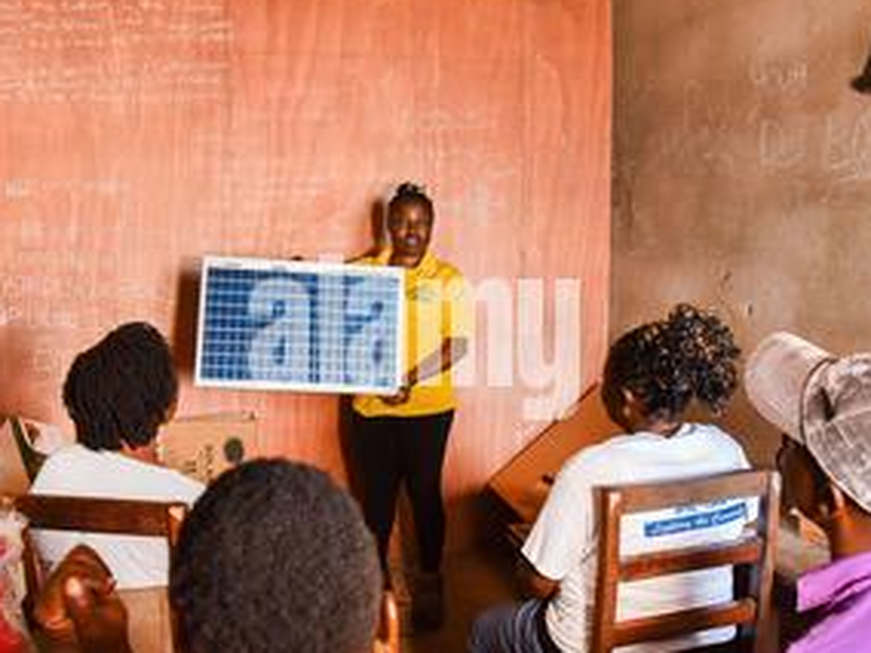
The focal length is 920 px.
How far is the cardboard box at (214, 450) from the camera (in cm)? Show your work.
Endpoints: (157, 446), (257, 446)
Actual span ≈ 39.3 cm
Span in the image = 257 − 157 = 100 px
Distance from the camera = focal length × actual span / span in the image = 920 × 39.3 / 100 = 361.6 cm
